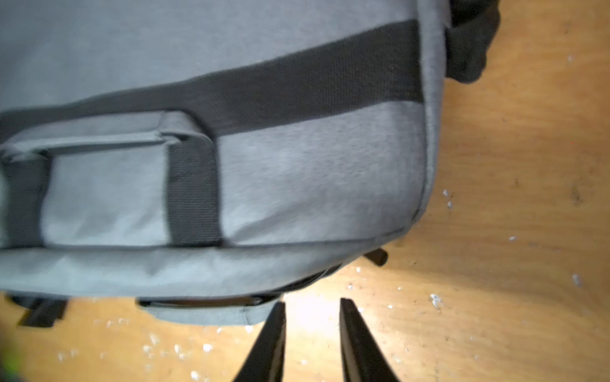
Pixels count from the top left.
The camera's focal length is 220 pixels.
Prompt: What's the 3D distance the spot at (x=411, y=348) to the spot at (x=119, y=36)?
Response: Roughly 0.287 metres

Prompt: which of the spot at (x=411, y=348) and the spot at (x=272, y=84) does the camera see from farther away
Response: The spot at (x=411, y=348)

Prompt: Estimate the distance that separates the spot at (x=272, y=84) and the spot at (x=529, y=171).
Response: Roughly 0.164 metres

Prompt: In terms of distance from the camera, does the spot at (x=473, y=222) exceed the spot at (x=430, y=45)? Write 1 for yes and 0 for no.
Response: 1

Prompt: Could you estimate how far the spot at (x=345, y=14) is from the camera?
Response: Roughly 0.106 metres

